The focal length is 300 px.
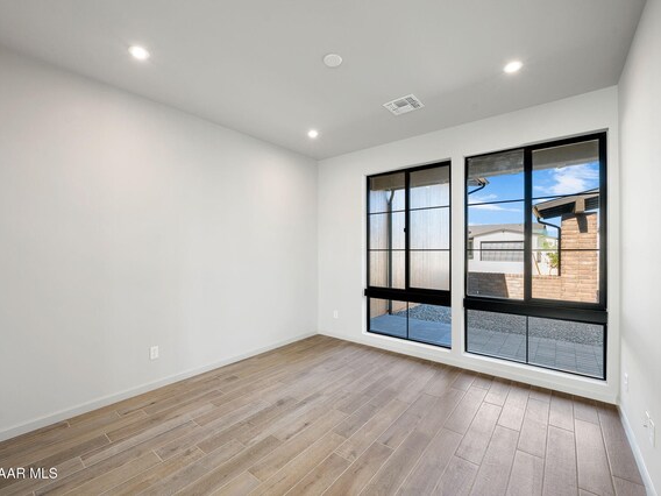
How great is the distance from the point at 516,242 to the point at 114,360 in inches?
175

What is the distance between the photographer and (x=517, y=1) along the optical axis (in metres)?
1.92

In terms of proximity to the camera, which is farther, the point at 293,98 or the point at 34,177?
the point at 293,98

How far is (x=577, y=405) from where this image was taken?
2.90 metres

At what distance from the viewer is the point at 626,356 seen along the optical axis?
2.61 meters

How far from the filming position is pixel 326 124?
3.69m

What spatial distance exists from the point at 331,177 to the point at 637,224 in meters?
3.68

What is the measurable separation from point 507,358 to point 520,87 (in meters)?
2.97

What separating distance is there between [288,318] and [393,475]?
2.86 meters

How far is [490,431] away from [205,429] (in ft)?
7.60

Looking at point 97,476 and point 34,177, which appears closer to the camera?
point 97,476

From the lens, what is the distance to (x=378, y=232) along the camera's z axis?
4.79 meters

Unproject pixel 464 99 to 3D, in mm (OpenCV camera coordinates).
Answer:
(1380, -1539, 3148)

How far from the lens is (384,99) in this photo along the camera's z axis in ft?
10.2

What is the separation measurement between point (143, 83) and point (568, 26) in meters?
3.44

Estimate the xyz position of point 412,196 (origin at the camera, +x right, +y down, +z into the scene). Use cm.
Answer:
(118, -76, 439)

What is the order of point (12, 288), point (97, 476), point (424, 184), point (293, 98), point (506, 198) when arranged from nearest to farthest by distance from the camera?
point (97, 476), point (12, 288), point (293, 98), point (506, 198), point (424, 184)

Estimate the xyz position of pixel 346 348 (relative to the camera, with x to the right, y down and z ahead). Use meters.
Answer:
(0.22, 1.49, 4.40)

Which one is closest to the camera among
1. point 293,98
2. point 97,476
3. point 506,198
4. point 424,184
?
point 97,476

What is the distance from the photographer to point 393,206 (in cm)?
462

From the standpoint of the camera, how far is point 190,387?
10.1 ft

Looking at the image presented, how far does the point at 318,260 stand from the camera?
516 cm

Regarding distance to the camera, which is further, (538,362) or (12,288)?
(538,362)
